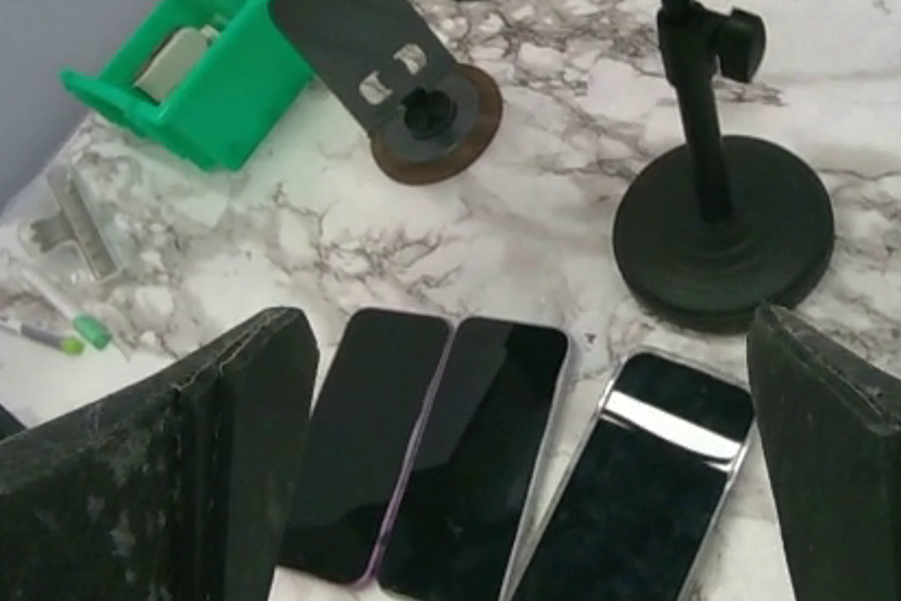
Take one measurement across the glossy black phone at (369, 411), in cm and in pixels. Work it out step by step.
Actual size ~ 14.2 cm
Endpoints: (318, 575), (401, 313)
Apparent size = sqrt((401 - 318)**2 + (575 - 313)**2) = 275 px
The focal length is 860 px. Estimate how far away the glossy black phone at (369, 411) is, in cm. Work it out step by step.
Depth = focal length * actual size / apparent size = 860 * 14.2 / 275 = 44.4 cm
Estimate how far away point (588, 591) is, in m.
0.376
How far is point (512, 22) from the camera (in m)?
0.588
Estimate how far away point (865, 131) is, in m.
0.451
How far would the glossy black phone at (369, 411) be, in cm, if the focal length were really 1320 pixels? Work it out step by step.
Depth = focal length * actual size / apparent size = 1320 * 14.2 / 275 = 68.2 cm
